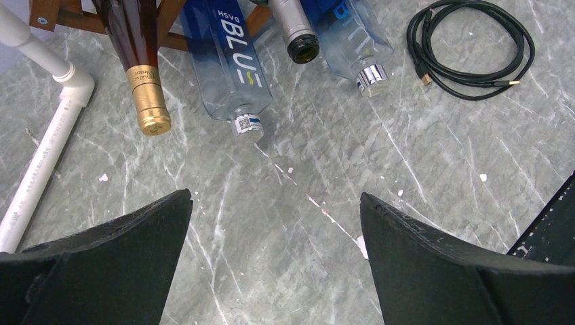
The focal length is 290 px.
Would nudging the camera leftward bring the dark wine bottle @ [128, 16] closer to the middle of the view?
(1) yes (2) no
1
If the gold cap @ [142, 74] were turned to face toward the blue bottle @ [236, 96], which way would it face in the image, right or left?
(1) left (2) right
2
Suppose the picture is drawn on a screen starting at its top row. Which shows up first, the blue bottle @ [236, 96] or the dark wine bottle @ [128, 16]?
(1) the blue bottle (2) the dark wine bottle
2
If you swept your eyes up from the bottom edge of the picture, which of the dark wine bottle @ [128, 16] or the gold cap @ [142, 74] would you come to first?
(1) the dark wine bottle (2) the gold cap
2
If this photo were printed on thin paper, held up to a light and viewed from the back, on which side would the gold cap @ [142, 74] be: right or left?
(1) left (2) right
2
To grab the dark wine bottle @ [128, 16] from the side while staying clear of the blue bottle @ [236, 96], approach from its left or right side, camera's view?
(1) right (2) left
2
